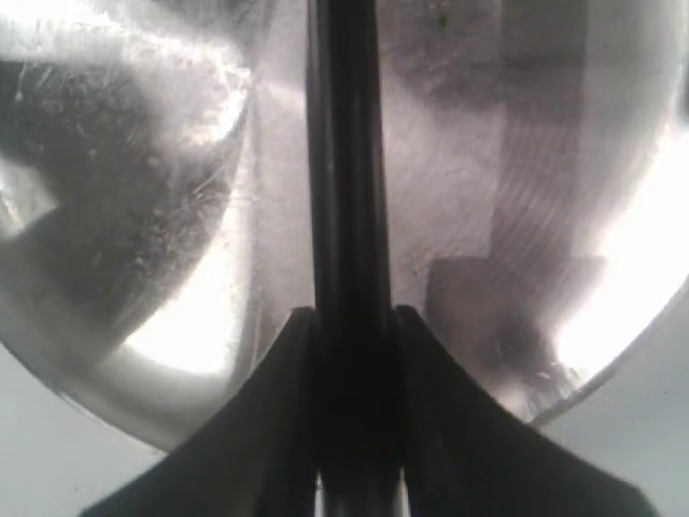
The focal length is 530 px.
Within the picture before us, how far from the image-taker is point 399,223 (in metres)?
0.153

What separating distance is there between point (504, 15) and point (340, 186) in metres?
0.066

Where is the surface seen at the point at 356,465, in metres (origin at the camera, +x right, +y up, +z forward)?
(0.003, -0.046, 0.105)

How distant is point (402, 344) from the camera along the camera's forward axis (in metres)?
0.099

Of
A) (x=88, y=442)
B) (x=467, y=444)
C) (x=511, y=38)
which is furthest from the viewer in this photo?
(x=88, y=442)

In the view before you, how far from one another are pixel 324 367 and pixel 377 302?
0.055 feet

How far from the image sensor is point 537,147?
139mm

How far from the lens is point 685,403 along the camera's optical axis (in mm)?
159

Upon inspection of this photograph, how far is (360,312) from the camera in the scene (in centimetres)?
10.5

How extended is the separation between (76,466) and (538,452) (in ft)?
0.732

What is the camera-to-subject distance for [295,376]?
90 millimetres

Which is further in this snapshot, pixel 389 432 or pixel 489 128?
pixel 489 128

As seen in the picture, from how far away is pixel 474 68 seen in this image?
0.453ft

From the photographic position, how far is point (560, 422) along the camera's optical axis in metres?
0.167

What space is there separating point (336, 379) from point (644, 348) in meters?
0.102

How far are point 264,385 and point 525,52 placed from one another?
0.103m

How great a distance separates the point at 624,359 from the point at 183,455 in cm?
13.6

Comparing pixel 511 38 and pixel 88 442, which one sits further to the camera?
pixel 88 442

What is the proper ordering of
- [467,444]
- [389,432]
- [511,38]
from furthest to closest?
[511,38] → [389,432] → [467,444]

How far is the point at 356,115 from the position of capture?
10.7 centimetres

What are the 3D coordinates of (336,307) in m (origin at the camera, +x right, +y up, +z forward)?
(-0.001, -0.015, 0.106)

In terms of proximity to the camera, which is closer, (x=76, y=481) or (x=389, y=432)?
(x=389, y=432)

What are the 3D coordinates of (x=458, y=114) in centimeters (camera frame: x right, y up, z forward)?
(3.1, 3.2, 14.2)
